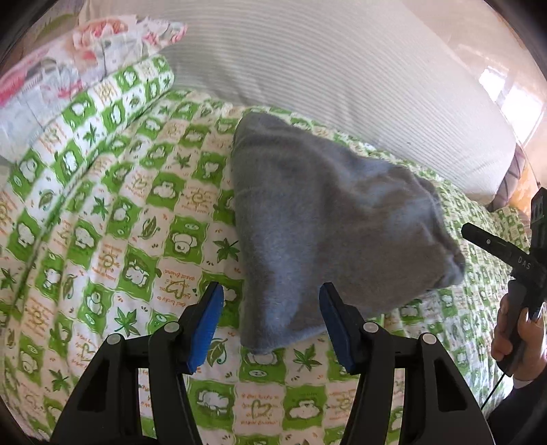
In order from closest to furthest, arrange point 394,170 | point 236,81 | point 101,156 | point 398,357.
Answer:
1. point 398,357
2. point 101,156
3. point 394,170
4. point 236,81

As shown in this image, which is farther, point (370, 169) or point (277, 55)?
point (277, 55)

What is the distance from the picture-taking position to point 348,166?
0.690 feet

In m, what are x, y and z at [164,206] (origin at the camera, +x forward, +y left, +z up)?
(0.188, 0.105, 0.024)

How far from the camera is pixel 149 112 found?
0.242 metres

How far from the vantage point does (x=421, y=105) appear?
321mm

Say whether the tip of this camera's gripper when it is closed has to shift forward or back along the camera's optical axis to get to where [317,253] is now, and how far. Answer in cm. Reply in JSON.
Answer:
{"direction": "forward", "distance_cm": 3.3}

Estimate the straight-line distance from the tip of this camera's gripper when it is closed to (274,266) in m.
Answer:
0.014

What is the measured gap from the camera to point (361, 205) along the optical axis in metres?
0.189

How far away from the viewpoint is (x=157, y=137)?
0.226 metres

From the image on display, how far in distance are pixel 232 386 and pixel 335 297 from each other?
11.0 cm

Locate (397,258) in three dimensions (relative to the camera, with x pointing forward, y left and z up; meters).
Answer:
(0.176, -0.122, -0.027)

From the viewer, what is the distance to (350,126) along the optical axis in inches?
15.53

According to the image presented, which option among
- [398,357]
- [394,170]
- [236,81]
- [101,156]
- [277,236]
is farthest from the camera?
[236,81]

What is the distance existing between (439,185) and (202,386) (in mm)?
542

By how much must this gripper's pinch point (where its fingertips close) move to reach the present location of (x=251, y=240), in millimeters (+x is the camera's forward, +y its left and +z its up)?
(14, 13, 28)

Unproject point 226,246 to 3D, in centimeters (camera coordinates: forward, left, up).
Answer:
(18.5, 4.0, -1.4)

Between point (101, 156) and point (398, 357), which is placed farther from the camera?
point (101, 156)

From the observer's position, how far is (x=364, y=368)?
5.7 centimetres

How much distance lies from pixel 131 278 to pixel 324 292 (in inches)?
6.06

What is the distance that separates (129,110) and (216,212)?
212 mm

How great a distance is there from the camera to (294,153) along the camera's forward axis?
0.181 meters

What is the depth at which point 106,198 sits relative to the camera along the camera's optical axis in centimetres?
17.0

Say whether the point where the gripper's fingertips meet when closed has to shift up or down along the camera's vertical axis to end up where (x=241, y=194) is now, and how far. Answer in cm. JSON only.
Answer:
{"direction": "up", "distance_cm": 6.3}

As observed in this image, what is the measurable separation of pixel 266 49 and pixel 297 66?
66 mm

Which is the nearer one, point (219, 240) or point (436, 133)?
point (219, 240)

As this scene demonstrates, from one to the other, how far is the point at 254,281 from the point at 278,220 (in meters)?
0.049
